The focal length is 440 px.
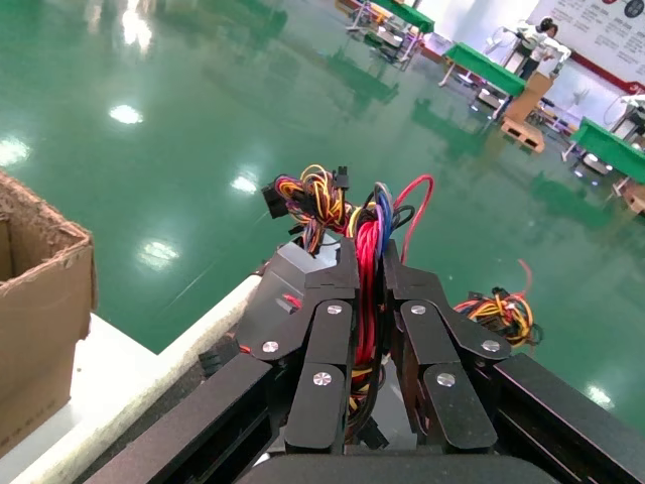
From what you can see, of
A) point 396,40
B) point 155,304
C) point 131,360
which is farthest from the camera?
point 396,40

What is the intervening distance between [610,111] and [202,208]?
5727 millimetres

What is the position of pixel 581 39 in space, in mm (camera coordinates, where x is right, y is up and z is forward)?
(3224, 2522, 5338)

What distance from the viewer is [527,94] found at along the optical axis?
420.2 cm

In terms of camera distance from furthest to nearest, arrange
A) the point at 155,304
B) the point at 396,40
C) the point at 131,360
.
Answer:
the point at 396,40, the point at 155,304, the point at 131,360

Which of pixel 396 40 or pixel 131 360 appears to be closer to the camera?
pixel 131 360

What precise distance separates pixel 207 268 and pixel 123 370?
0.814 m

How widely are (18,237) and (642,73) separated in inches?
266.98

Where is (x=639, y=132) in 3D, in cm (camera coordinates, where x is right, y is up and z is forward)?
(330.2, 114.1, 442.4)

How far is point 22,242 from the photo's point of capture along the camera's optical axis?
43.8cm

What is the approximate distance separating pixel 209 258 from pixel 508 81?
3.838 metres

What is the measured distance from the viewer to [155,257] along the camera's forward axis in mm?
1397

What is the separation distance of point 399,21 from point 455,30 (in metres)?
1.308

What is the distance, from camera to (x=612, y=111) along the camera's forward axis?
535.7 cm

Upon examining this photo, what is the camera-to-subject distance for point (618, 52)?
5.270 meters

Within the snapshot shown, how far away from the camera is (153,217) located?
4.997ft

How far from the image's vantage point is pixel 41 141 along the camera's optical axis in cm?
161.3

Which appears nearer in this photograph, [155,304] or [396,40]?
[155,304]

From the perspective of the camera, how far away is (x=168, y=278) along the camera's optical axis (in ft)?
4.407

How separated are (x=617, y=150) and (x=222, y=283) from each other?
14.333ft

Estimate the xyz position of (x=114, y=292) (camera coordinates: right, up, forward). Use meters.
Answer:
(-0.575, -0.141, 1.235)

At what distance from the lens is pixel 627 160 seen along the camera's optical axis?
419.0cm
